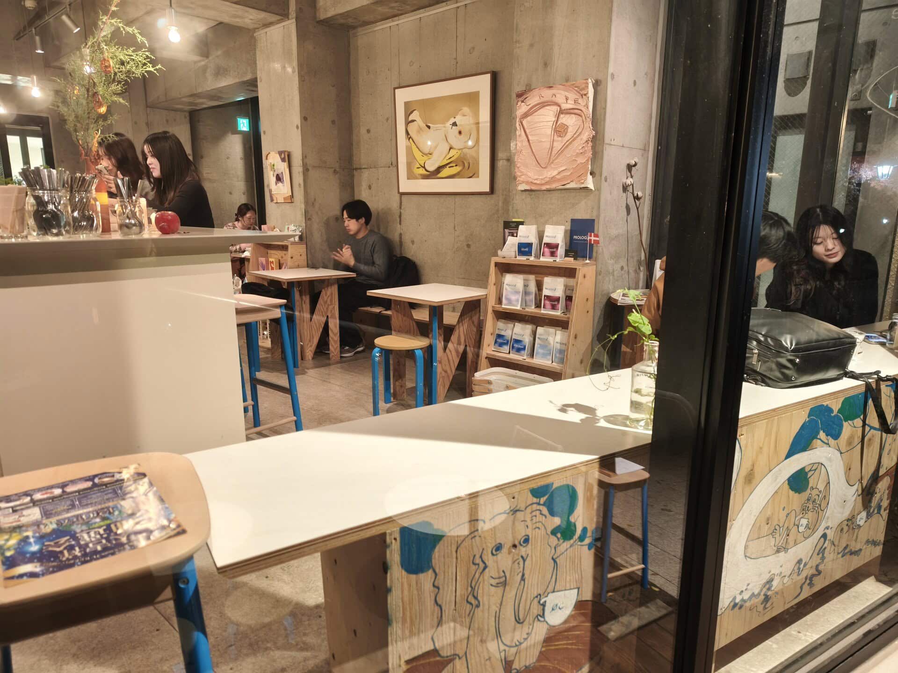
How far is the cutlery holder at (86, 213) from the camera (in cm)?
189.0
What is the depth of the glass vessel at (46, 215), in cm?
179.0
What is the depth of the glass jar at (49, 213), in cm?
179.0
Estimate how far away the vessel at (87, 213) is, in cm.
189.0
